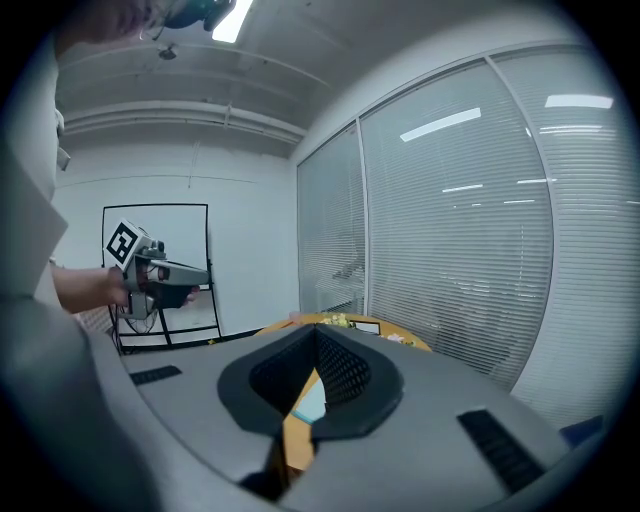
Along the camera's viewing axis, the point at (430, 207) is 0.739 metres out.
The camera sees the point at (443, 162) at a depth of 0.637 metres.
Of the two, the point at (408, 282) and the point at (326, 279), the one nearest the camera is the point at (408, 282).
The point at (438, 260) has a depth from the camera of 0.718 metres.
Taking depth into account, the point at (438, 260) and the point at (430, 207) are 0.307 metres apart.
